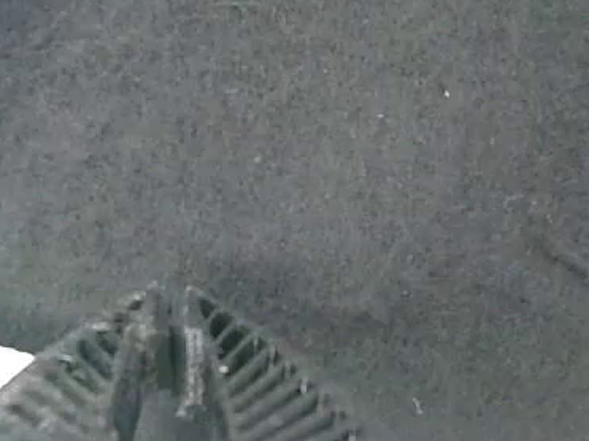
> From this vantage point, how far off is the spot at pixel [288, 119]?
15 cm.
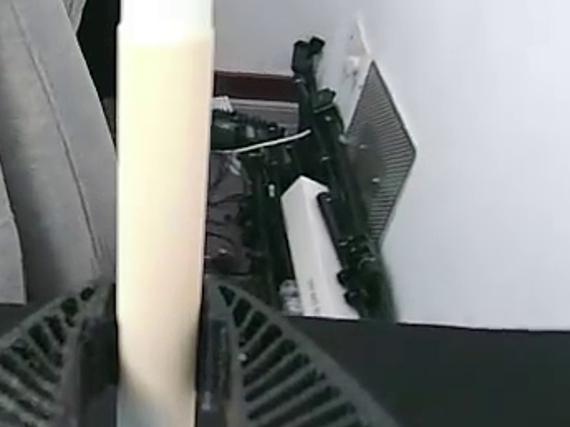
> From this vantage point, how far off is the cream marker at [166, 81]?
11 cm.
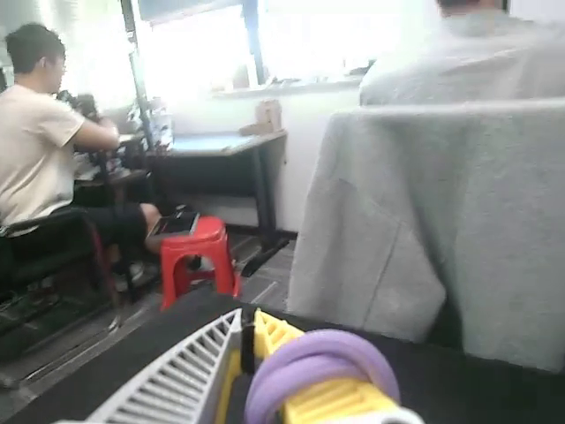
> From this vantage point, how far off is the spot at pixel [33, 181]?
147 cm.
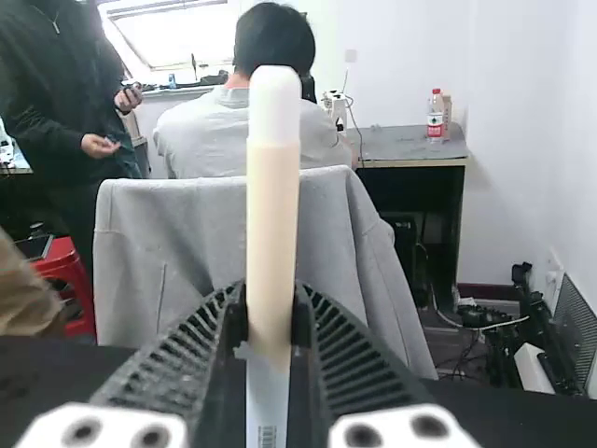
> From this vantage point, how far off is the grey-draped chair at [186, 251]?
74 cm.
